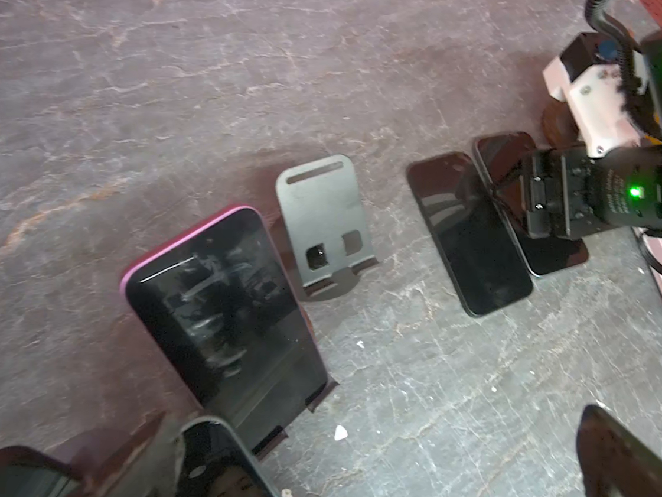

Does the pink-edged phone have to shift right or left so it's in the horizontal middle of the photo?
right

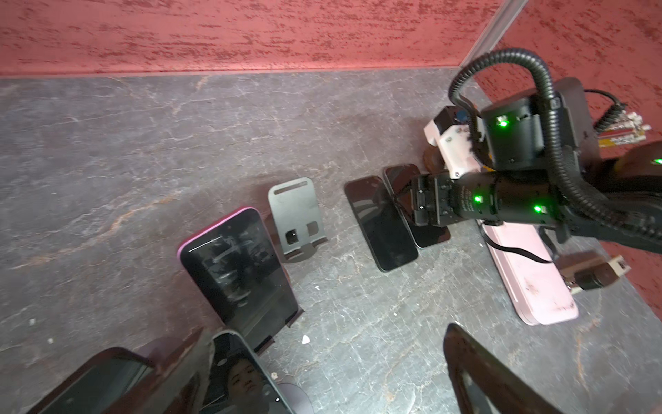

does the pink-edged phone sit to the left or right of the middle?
left

